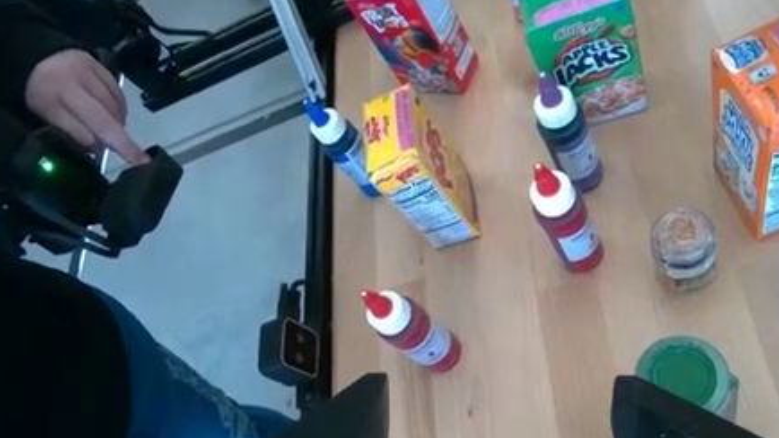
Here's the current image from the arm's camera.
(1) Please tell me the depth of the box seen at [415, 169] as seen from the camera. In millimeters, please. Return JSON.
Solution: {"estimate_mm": 408}
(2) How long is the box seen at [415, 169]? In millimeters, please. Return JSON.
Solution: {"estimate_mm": 135}
